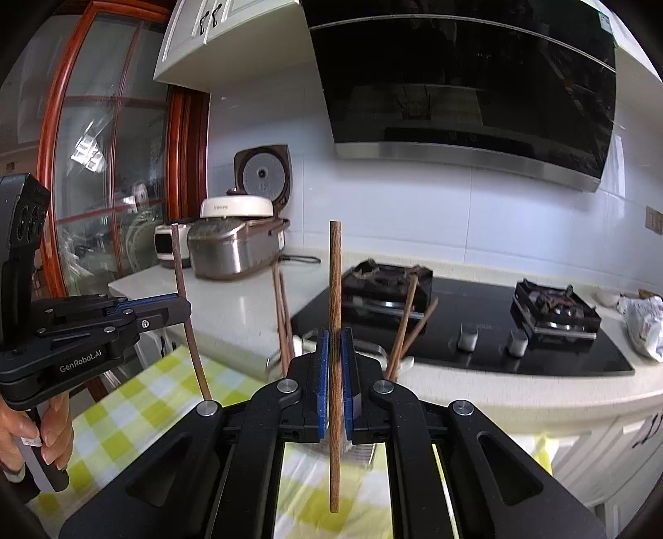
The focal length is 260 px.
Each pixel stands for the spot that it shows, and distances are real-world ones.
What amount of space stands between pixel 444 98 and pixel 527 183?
40.2 centimetres

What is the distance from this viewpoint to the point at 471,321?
489 millimetres

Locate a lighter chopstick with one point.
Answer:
[336,290]

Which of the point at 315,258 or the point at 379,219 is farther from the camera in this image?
the point at 315,258

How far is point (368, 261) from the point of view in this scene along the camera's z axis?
2.265 ft

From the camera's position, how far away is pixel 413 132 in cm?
61.9

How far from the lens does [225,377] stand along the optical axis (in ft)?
1.52

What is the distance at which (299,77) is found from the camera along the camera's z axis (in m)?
0.79

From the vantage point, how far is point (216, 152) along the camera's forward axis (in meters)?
1.04

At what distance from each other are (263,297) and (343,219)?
442 millimetres

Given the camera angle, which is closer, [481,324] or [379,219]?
[481,324]

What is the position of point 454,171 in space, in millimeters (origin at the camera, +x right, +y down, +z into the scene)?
(397, -335, 718)

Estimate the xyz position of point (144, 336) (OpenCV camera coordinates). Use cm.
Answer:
(-64.6, 21.2, 68.3)

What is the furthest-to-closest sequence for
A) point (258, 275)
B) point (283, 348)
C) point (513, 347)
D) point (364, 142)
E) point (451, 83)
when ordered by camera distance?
point (258, 275) → point (364, 142) → point (451, 83) → point (513, 347) → point (283, 348)

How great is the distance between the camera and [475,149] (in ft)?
1.91

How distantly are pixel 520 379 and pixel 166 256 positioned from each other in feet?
3.59

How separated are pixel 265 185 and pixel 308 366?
3.070 feet

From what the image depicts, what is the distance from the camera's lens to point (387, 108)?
1.942 ft
